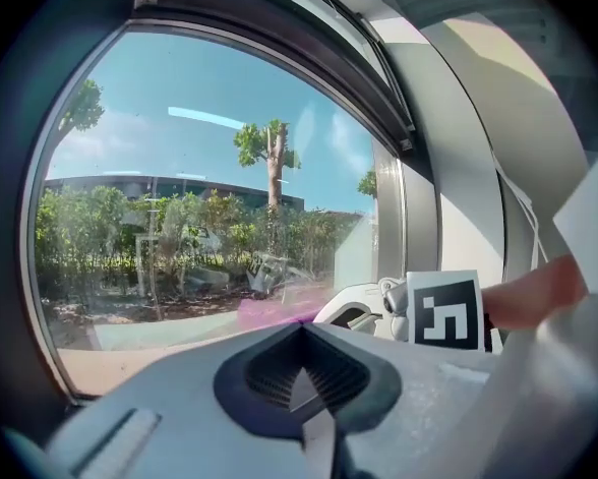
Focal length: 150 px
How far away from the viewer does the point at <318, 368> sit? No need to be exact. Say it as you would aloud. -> Seventy-seven millimetres
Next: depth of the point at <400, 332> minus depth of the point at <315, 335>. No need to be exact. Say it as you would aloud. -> Forty-six millimetres
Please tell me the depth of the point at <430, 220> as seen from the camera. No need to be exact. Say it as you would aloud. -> Four hundred sixty-four millimetres
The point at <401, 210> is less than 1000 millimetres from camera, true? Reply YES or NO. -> YES
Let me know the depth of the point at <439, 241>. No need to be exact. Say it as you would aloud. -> Four hundred forty-seven millimetres
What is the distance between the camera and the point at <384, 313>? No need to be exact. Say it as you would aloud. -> One hundred fifty-two millimetres
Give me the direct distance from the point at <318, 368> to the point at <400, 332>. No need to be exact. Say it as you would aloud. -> One hundred nine millimetres
